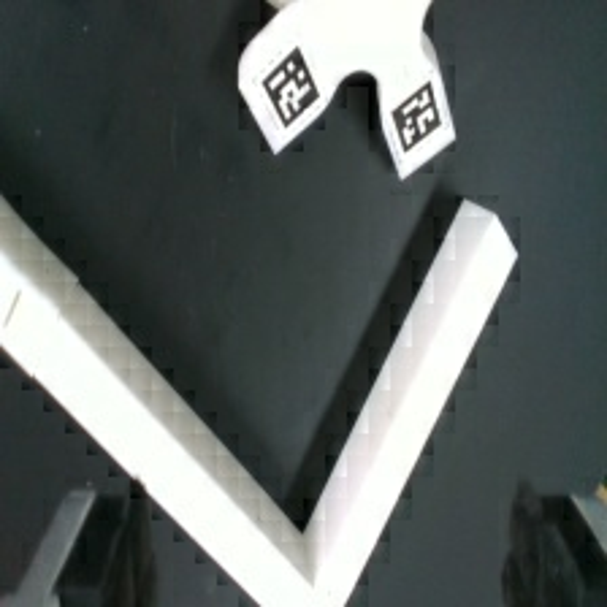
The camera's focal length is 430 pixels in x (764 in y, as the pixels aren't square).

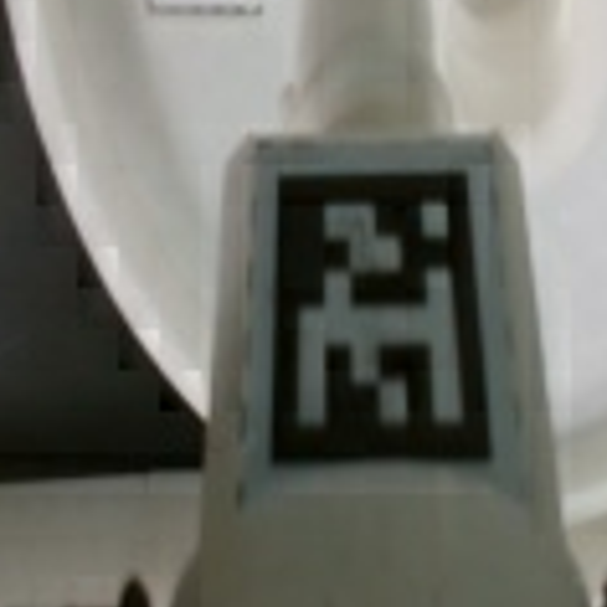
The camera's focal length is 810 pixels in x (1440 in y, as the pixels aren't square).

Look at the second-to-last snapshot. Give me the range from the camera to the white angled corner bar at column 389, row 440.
235mm
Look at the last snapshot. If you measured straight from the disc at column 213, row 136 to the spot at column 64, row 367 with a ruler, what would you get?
69mm
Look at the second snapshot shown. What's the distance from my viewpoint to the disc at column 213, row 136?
199mm
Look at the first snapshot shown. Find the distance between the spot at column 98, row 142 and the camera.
205mm
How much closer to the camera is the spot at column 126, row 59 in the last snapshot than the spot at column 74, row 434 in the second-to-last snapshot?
34mm
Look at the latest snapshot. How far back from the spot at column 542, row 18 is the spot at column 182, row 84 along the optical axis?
28mm
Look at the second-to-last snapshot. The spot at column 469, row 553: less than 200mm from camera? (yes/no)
no
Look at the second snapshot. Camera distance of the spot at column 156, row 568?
236mm
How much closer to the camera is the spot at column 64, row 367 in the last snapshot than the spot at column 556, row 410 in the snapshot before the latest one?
63mm
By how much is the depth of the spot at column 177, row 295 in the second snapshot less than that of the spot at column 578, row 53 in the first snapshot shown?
46mm
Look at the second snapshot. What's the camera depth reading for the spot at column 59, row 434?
248mm
